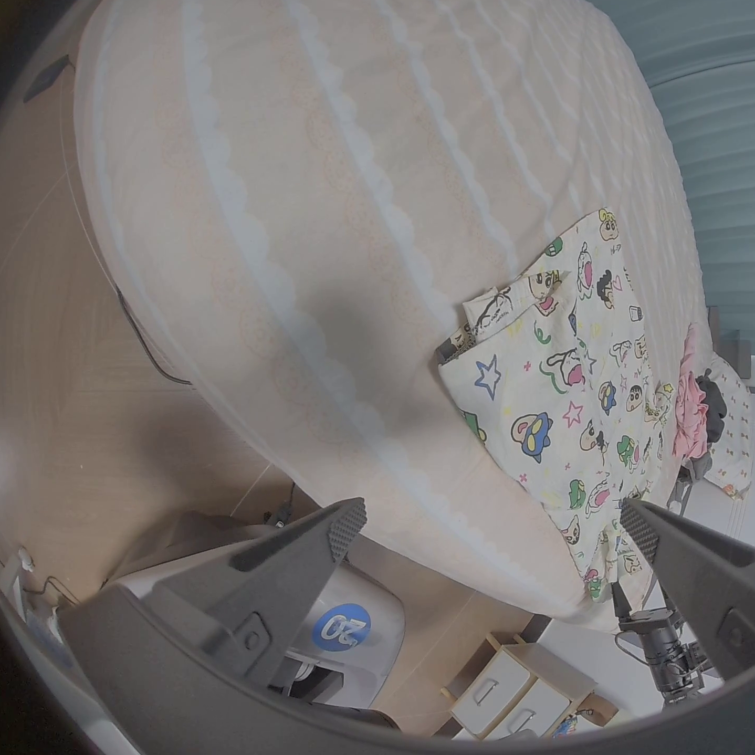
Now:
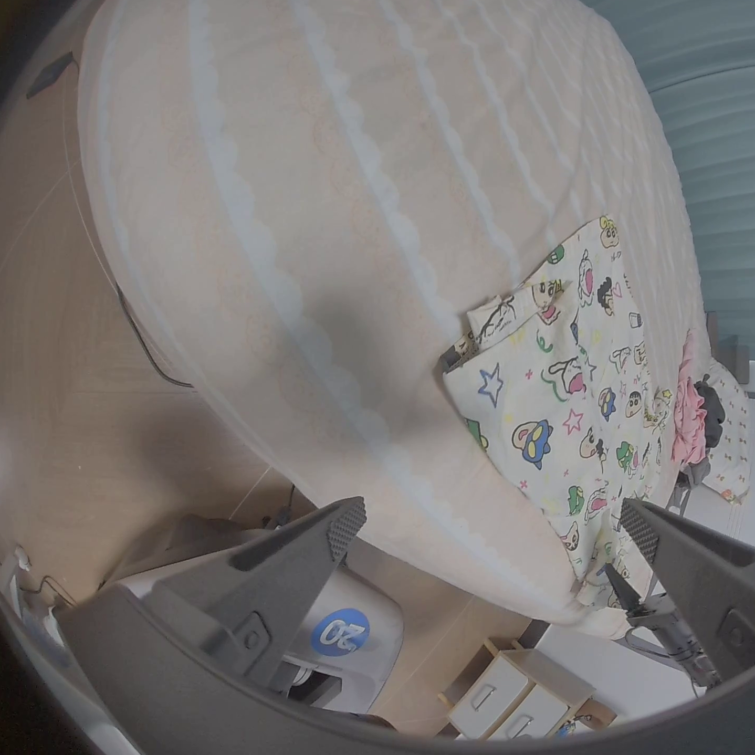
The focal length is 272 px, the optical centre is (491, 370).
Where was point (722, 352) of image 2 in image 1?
[724, 346]
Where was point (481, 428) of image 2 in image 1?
[479, 421]
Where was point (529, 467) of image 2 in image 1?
[529, 460]
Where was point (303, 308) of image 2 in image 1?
[297, 302]
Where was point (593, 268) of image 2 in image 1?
[592, 260]
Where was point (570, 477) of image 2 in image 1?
[571, 471]
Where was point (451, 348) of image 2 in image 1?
[447, 341]
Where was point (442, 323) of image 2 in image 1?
[437, 315]
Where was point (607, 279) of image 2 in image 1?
[606, 272]
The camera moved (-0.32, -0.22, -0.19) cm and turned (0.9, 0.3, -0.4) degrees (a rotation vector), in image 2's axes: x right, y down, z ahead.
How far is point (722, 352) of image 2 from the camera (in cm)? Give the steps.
Match in image 1: (724, 346)
Lens distortion: too large to triangulate
Depth by eye ≈ 147.3 cm
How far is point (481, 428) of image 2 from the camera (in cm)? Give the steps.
Match in image 1: (479, 421)
Lens distortion: small
Without the rotation = (479, 421) rotated by (-0.9, -0.3, 0.4) degrees = (477, 425)
Disparity in x = 477 - 481 = -4 px, too small to triangulate
Depth by eye ≈ 18.1 cm
